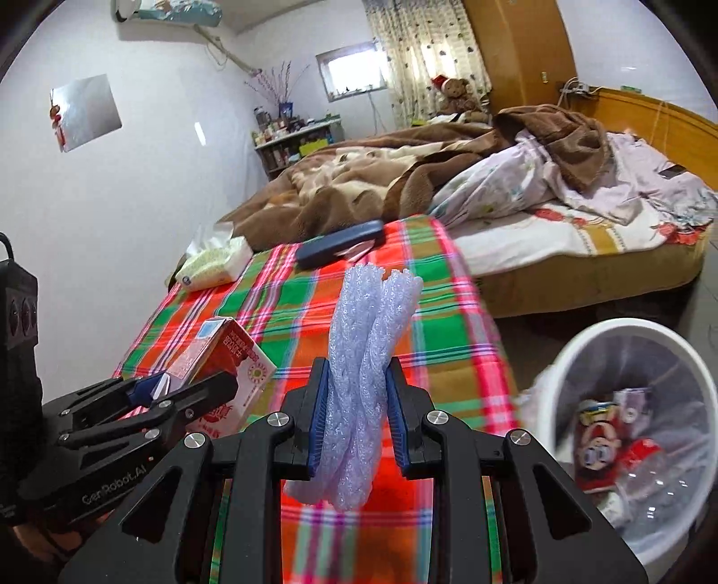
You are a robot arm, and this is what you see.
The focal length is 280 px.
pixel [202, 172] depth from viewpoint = 1.480 metres
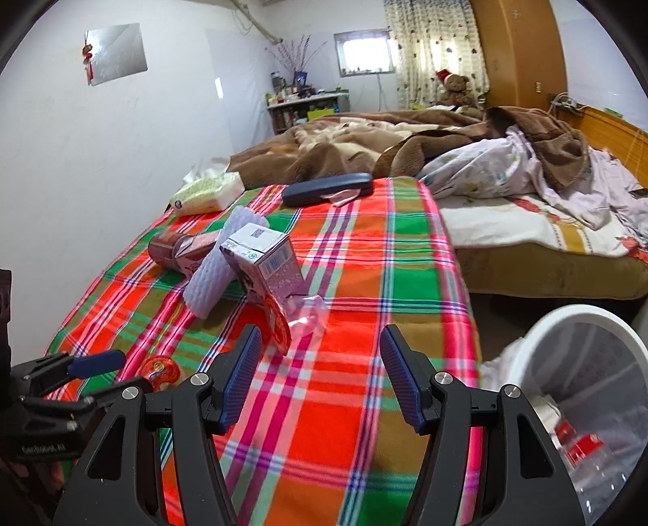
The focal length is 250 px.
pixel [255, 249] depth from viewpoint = 0.176 metres
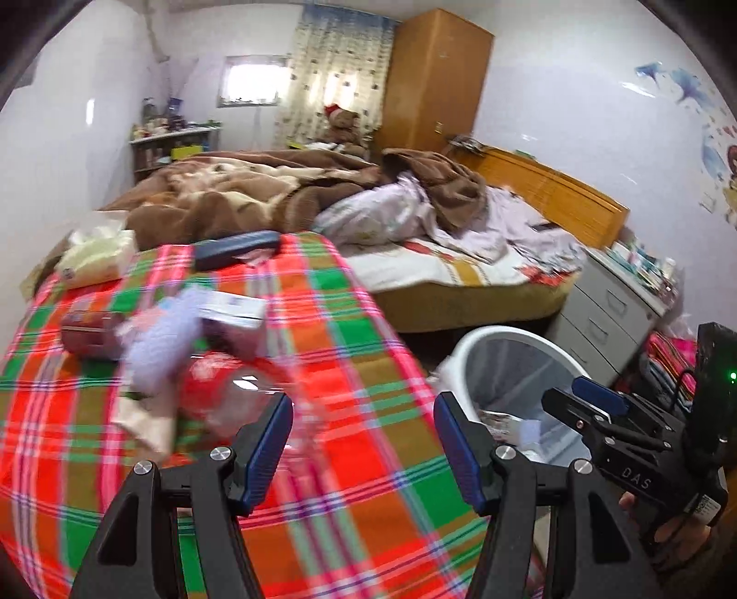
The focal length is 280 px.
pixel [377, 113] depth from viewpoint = 2.086 metres
